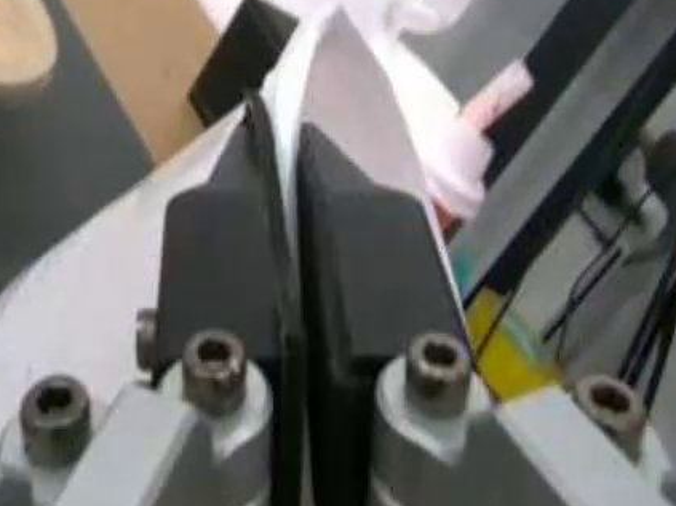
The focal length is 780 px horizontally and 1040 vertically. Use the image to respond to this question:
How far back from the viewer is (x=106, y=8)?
0.688 m

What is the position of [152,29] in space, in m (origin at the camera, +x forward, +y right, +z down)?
(0.736, -0.181, -0.164)

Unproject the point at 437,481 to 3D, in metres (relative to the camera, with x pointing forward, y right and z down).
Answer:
(0.087, 0.010, 0.018)

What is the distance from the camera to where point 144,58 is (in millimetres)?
688

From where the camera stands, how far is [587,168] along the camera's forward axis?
1323 millimetres

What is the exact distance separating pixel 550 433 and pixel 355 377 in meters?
0.024

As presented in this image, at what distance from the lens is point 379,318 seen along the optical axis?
0.098 m

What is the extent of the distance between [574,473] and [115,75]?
603 mm

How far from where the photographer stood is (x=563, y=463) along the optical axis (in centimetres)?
7.4

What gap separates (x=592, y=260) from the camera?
1700 mm

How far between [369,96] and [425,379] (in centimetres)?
12.9

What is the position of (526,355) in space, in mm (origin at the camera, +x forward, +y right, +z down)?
(950, 214, 87)

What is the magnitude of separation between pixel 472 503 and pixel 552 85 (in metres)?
0.809

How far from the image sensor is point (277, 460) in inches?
3.83

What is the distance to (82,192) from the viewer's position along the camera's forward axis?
489 millimetres

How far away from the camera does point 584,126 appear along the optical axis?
1.230 meters
